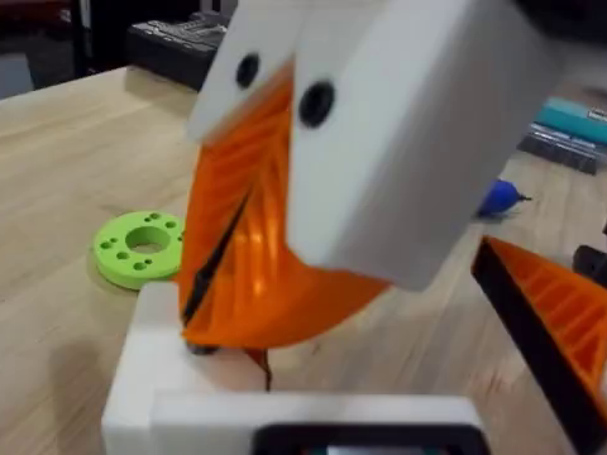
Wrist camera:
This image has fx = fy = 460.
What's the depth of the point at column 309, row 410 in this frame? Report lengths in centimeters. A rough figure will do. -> 9 cm
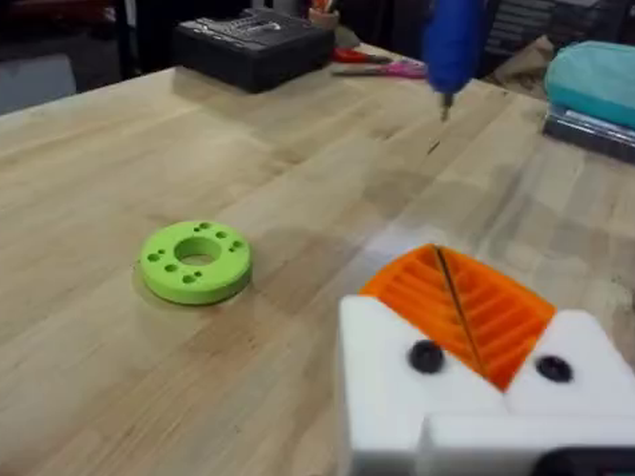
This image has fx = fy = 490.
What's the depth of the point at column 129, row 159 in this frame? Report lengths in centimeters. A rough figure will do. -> 54 cm
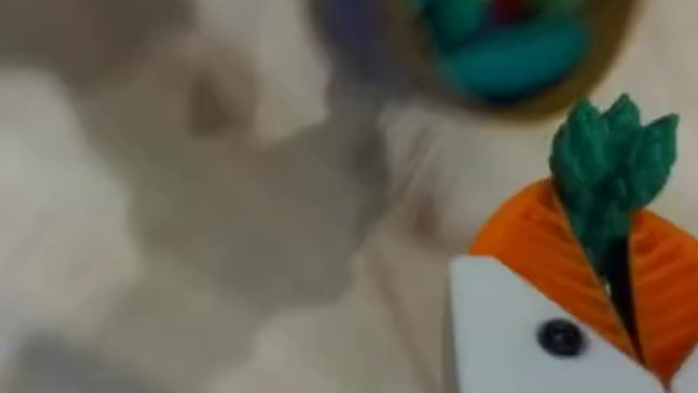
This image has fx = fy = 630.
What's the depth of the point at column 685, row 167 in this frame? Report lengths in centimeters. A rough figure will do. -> 48 cm
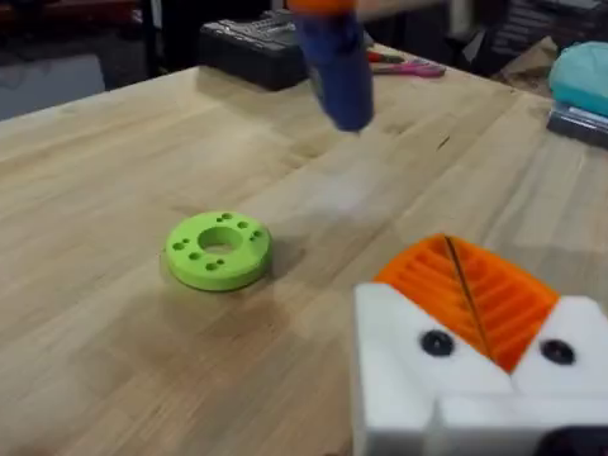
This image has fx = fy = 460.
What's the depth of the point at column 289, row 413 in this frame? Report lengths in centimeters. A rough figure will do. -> 30 cm
